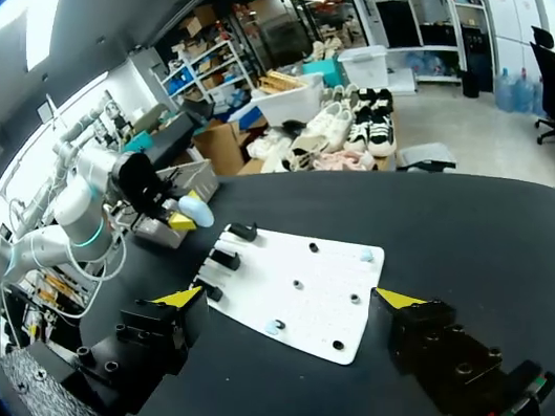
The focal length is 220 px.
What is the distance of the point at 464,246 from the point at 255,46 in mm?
3712

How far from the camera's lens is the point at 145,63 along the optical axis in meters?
3.599

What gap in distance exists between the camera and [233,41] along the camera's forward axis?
2663 millimetres

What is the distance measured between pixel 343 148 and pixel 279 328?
831mm

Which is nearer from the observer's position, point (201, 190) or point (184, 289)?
point (184, 289)

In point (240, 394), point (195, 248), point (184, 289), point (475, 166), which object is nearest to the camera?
point (240, 394)

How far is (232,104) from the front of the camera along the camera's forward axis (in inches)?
131.40

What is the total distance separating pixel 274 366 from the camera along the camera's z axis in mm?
226

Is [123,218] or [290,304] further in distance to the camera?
[123,218]

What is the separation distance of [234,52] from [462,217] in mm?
3649

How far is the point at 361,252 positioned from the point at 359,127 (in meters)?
0.707

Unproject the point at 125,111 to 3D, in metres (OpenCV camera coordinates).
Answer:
(-3.297, -2.065, 3.606)

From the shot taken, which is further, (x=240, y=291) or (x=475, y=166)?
(x=475, y=166)

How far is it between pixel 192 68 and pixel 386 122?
4.039m

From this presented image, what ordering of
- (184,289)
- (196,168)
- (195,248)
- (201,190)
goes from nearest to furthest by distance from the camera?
(184,289) < (195,248) < (201,190) < (196,168)

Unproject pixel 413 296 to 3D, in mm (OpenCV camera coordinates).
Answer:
(163, 107, 214)

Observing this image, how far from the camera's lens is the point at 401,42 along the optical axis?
1.783 m

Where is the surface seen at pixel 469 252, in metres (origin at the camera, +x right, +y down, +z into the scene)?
(0.254, 0.059, 0.208)

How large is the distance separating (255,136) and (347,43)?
4064mm

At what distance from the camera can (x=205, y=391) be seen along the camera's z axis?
0.225 m

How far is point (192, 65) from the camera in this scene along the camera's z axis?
10.983ft

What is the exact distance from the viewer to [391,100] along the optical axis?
94.5cm

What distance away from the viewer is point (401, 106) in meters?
1.981
